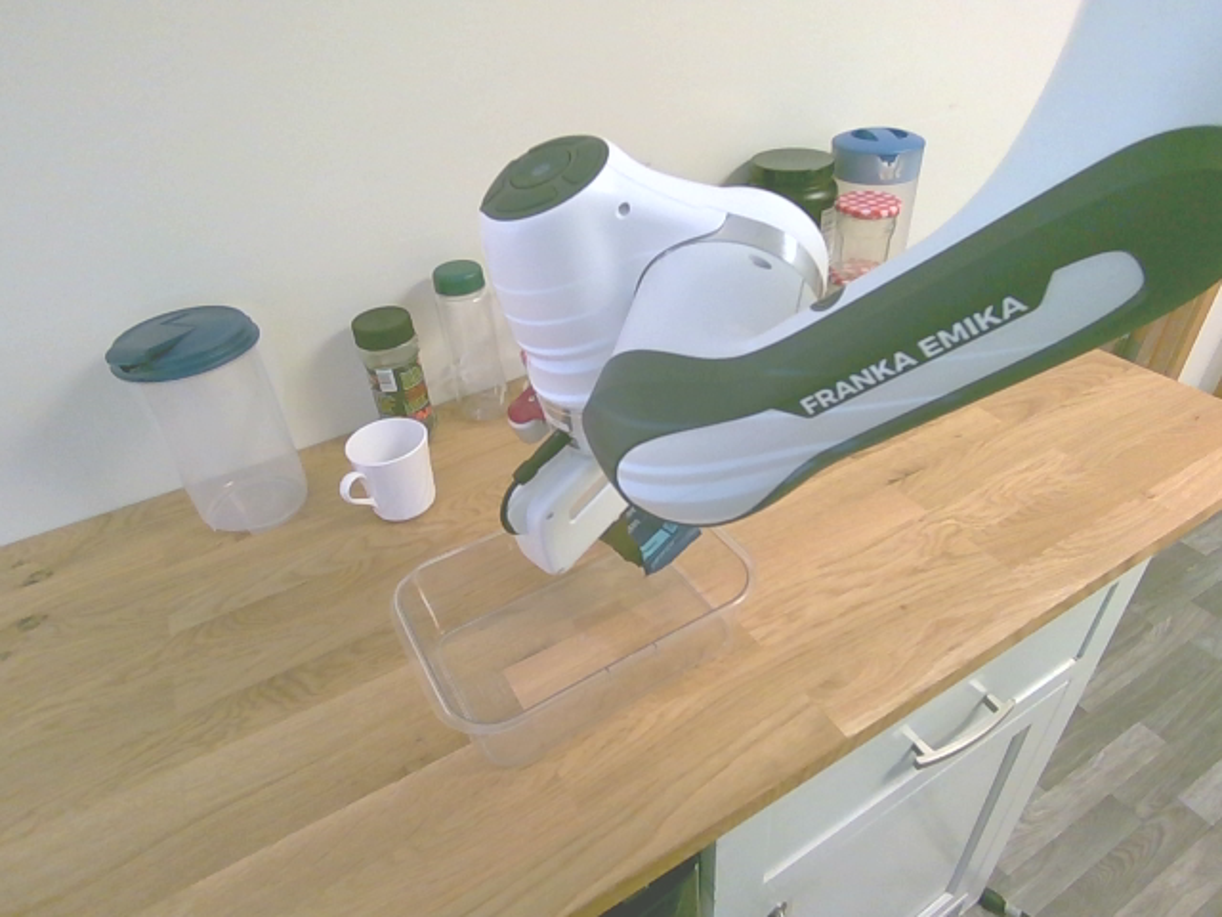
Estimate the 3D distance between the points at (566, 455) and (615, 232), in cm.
16.6
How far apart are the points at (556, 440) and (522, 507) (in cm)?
4.7
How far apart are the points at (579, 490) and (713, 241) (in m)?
0.192
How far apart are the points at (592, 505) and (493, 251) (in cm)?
19.4
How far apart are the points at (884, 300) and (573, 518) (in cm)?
28.5
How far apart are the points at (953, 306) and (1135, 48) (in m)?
0.086
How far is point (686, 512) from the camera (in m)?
0.339
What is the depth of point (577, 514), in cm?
49.9
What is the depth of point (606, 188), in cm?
35.0
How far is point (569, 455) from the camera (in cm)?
48.4
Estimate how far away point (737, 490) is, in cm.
32.1
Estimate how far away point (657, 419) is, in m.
0.309
